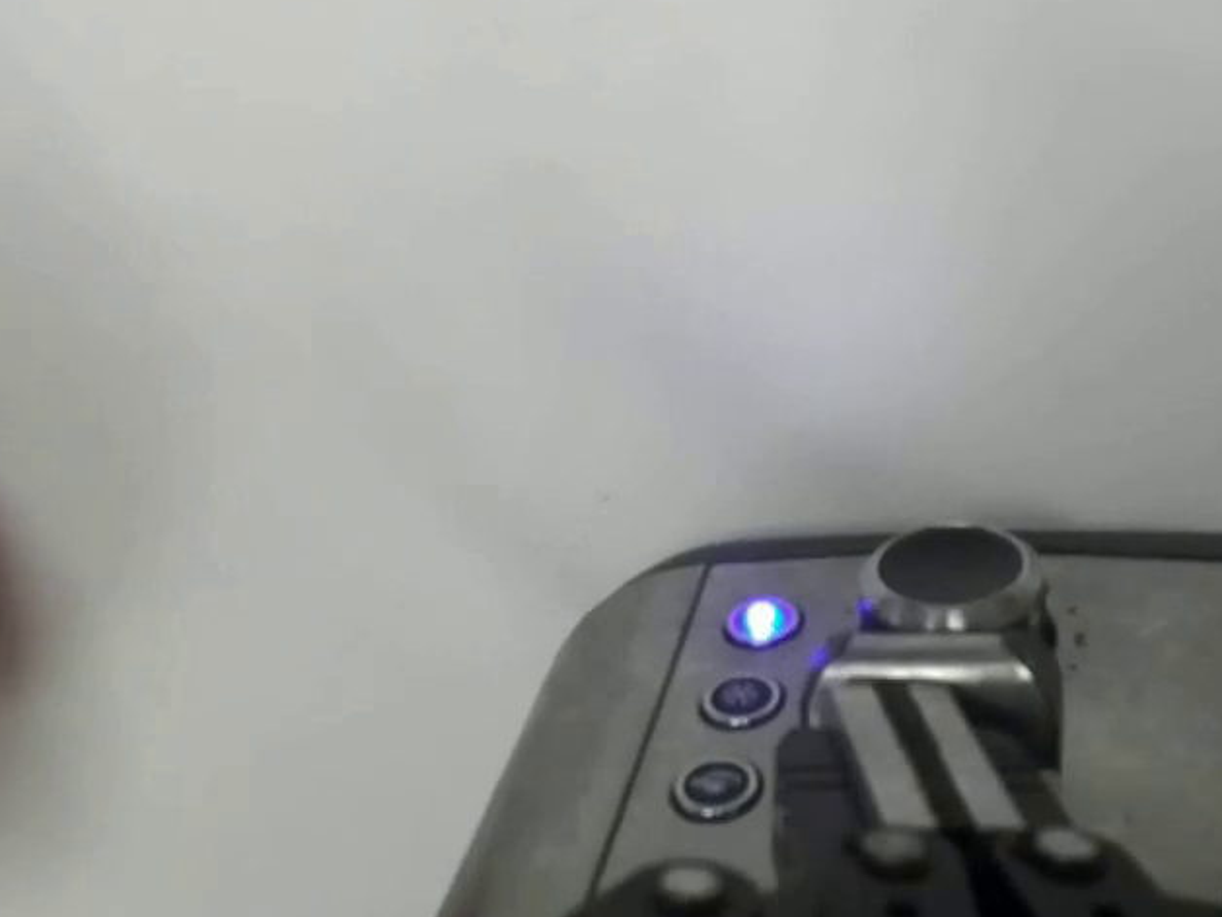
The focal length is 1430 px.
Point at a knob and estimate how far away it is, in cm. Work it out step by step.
Position in the image: (956, 573)
Edges: (861, 581), (1042, 581)
Span in pixels = 1042 - 861 = 181 px
Physical span ≈ 2.4 cm
Depth = focal length * physical span / span in pixels = 1430 * 2.4 / 181 = 19.0 cm
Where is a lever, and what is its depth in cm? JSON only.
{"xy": [929, 659], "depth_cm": 17.7}
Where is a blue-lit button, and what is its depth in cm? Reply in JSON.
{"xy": [761, 620], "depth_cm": 22.6}
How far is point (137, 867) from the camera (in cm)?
34.8
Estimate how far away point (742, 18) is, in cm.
20.9
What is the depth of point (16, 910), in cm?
36.9
